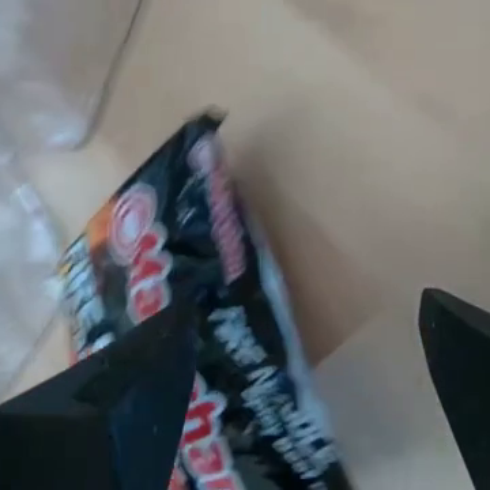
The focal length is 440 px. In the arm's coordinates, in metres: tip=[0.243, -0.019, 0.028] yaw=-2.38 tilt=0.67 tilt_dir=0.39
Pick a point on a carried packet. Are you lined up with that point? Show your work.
Carried packet: pixel (169, 249)
Where the gripper would land if lowered straight down: (363, 292)
Offset right in the image: about -0.044 m
Offset up in the image: about 0.015 m
Image right, in the arm's axes = (cos(yaw), sin(yaw)) = (cos(-2.38), sin(-2.38)) = (-0.724, -0.690)
Image up, in the arm's axes = (-sin(yaw), cos(yaw)) = (0.690, -0.724)
Move = offset right * image right + offset up * image up = -0.044 * (-0.724, -0.690) + 0.015 * (0.690, -0.724) = (0.042, 0.019) m
New position = tip + move = (0.243, -0.019) + (0.042, 0.019) = (0.285, 0.000) m
Length of the move = sqrt(0.042^2 + 0.019^2) = 0.046 m
Lined up (within 0.02 m)? 0.046 >= 0.02, so no
